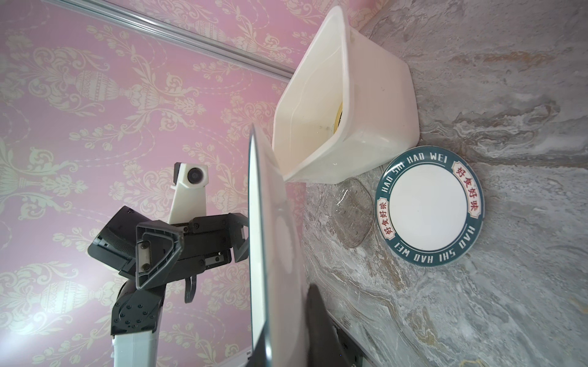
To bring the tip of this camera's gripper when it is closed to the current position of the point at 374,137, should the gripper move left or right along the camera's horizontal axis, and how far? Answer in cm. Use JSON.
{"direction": "right", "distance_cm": 12.5}

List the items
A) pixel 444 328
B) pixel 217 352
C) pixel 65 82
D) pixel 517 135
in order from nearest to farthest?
pixel 517 135 → pixel 444 328 → pixel 65 82 → pixel 217 352

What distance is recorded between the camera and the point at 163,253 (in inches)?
8.79

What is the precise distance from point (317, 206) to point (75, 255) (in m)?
0.702

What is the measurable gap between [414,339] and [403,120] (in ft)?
1.110

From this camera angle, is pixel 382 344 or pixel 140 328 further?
pixel 382 344

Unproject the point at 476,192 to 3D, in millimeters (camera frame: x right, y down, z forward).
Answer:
(236, 16, 270)

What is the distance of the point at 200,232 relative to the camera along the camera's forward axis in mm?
279

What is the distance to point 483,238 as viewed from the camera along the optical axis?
0.270 metres

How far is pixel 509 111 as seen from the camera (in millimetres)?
260

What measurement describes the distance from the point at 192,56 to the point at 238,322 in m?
0.882

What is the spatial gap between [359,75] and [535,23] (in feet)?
0.669

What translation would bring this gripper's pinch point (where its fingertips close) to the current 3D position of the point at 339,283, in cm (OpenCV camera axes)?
(11.3, 19.9, 43.1)

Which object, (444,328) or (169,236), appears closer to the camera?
(169,236)

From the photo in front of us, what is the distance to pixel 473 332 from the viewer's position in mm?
269

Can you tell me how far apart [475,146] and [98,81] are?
0.912 m

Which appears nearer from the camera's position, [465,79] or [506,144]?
[506,144]

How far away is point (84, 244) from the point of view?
0.582 meters

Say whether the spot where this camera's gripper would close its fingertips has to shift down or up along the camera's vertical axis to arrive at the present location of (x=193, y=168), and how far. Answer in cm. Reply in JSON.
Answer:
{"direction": "up", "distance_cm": 6.4}

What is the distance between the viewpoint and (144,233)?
222 mm

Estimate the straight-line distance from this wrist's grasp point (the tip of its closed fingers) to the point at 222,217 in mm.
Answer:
234

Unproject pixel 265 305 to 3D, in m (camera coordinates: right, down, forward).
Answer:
(-0.010, 0.039, 0.068)

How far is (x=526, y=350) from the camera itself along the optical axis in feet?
0.735

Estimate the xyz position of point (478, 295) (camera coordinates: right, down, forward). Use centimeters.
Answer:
(23.7, 14.2, 26.7)

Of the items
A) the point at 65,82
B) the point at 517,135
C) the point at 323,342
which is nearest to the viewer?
the point at 323,342

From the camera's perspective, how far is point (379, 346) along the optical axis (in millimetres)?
397

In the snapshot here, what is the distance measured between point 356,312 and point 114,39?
0.969 meters
